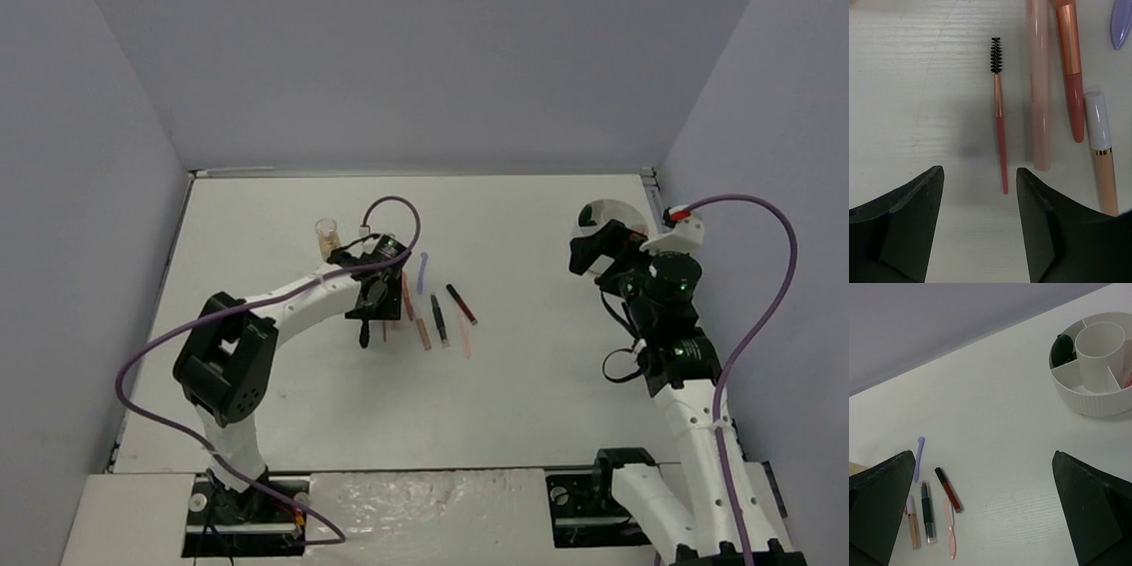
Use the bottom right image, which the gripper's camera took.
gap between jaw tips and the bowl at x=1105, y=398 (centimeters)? Close to 23.7 cm.
